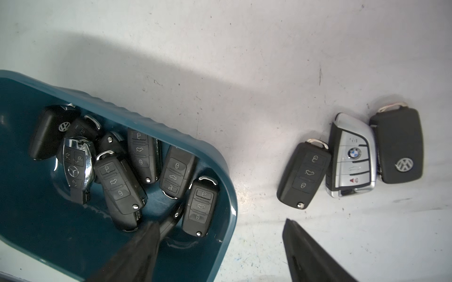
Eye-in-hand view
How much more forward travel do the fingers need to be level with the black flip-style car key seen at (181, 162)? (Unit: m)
That'd be 0.074 m.

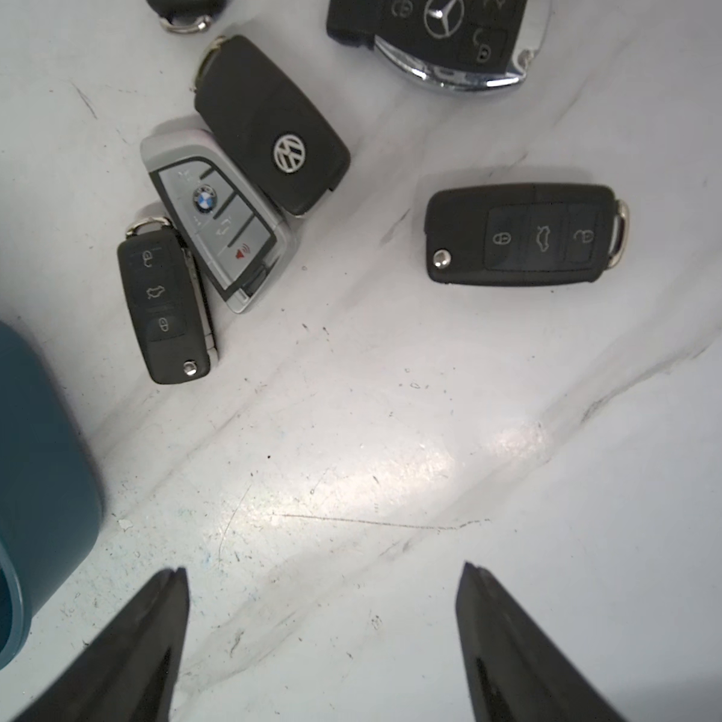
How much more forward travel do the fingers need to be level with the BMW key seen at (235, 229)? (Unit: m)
That'd be 0.106 m.

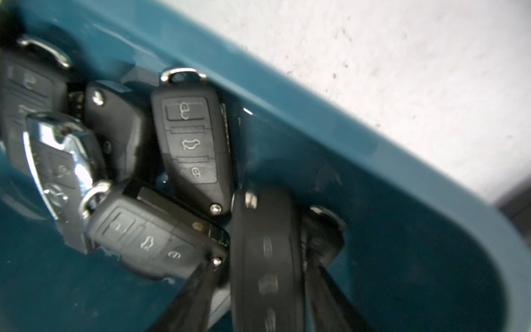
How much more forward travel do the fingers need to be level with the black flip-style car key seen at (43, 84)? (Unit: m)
That'd be 0.022 m.

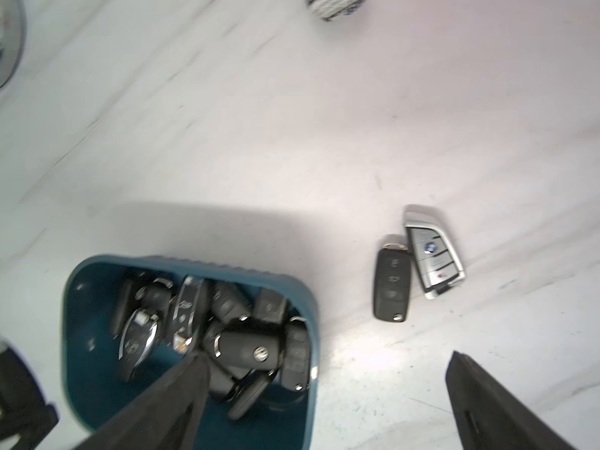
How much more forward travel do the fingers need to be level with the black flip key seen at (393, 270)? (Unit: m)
That'd be 0.127 m.

